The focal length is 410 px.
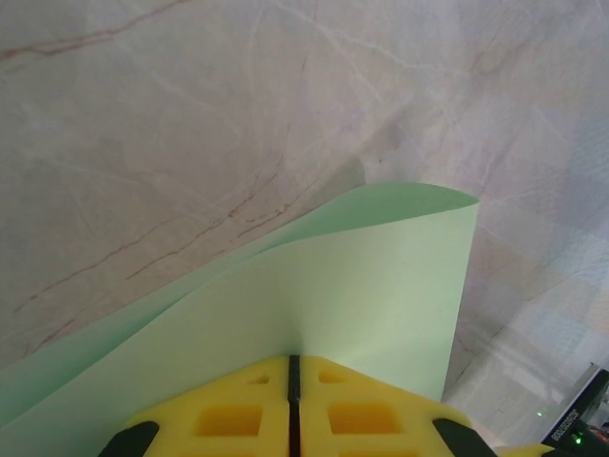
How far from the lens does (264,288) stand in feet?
0.256

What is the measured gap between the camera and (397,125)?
0.084 m

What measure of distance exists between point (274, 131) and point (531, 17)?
0.078 m

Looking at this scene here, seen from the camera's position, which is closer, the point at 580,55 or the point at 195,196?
the point at 195,196

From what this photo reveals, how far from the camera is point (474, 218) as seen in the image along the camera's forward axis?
115mm

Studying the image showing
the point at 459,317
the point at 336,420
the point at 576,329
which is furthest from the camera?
the point at 576,329

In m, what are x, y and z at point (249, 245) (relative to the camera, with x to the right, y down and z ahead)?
(-0.010, 0.003, 0.072)

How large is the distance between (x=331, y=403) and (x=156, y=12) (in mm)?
64

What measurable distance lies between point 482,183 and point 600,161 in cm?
9.7

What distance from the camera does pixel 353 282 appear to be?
3.75 inches

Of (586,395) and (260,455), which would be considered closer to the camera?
(260,455)

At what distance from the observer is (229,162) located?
0.063m

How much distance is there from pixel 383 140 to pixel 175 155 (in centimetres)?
4.4

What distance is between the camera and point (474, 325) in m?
0.157

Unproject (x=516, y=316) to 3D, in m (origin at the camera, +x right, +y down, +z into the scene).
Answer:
(0.096, 0.040, 0.188)

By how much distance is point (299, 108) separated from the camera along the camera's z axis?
0.067m

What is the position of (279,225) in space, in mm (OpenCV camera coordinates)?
(-5, 0, 75)

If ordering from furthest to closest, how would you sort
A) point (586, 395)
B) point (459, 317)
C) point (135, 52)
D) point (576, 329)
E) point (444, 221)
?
point (586, 395) → point (576, 329) → point (459, 317) → point (444, 221) → point (135, 52)

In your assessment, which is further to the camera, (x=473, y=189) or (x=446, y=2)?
(x=473, y=189)

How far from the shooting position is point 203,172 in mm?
61

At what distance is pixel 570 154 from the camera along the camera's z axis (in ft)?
0.497

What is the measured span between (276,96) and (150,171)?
0.075ft

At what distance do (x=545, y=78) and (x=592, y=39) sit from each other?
2.7 cm
